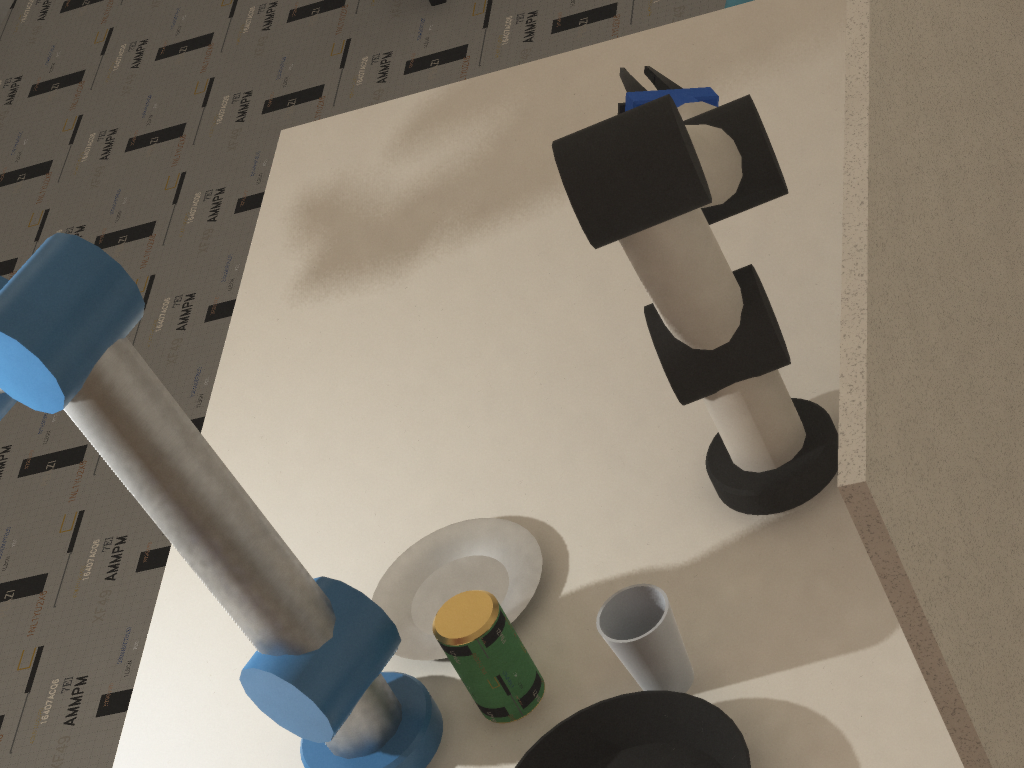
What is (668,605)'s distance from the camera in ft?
7.960

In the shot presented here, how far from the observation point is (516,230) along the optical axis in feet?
10.182

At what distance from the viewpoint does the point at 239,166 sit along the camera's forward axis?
5186mm

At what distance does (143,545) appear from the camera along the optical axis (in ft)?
14.599

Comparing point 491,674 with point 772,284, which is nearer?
point 491,674

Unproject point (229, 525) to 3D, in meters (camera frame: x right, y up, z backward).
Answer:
(-0.247, -0.124, -2.373)

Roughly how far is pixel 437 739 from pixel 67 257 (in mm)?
602

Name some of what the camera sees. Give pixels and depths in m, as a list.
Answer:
- cup [646, 638]: 2.412 m

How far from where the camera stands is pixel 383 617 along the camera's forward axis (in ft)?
8.158

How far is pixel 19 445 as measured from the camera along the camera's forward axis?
4797 millimetres

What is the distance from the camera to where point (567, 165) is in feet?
7.523

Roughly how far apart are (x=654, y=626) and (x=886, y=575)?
23.36 inches

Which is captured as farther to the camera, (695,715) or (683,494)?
(683,494)

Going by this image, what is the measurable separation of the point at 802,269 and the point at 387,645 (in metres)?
0.658

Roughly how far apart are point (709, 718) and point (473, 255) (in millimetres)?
861

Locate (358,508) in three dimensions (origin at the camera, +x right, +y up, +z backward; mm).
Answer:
(-161, -131, -2853)

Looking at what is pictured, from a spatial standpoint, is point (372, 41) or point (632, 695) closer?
point (632, 695)

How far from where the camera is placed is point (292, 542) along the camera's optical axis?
9.366 feet
